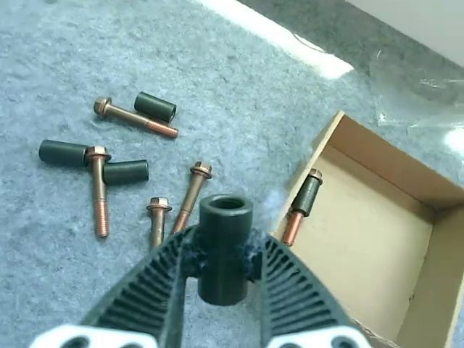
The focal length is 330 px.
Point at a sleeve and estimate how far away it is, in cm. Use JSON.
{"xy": [225, 218], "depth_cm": 10.3}
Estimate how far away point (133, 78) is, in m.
0.32
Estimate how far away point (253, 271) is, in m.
0.11
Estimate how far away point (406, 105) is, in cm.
37.7
